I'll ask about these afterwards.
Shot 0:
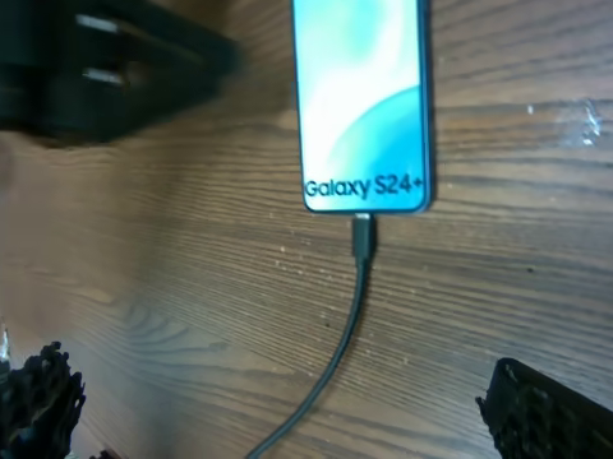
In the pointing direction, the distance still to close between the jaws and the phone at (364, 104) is 14.0cm.
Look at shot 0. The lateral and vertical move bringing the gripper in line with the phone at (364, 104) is 3.6cm right and 4.2cm up.
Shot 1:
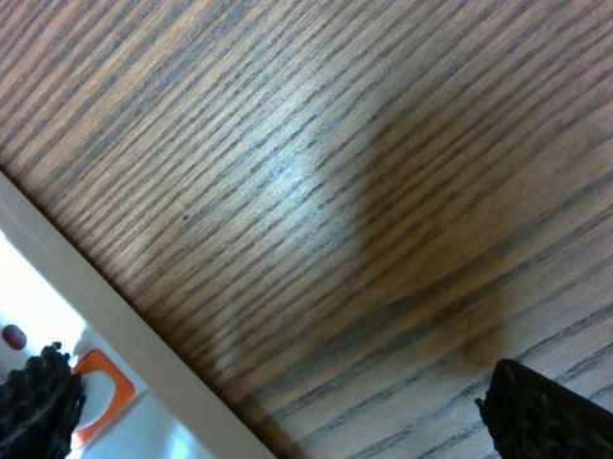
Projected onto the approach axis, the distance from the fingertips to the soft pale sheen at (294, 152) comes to 3.3cm.
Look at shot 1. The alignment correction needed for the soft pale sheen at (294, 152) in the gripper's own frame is 0.1cm right and 4.4cm up.
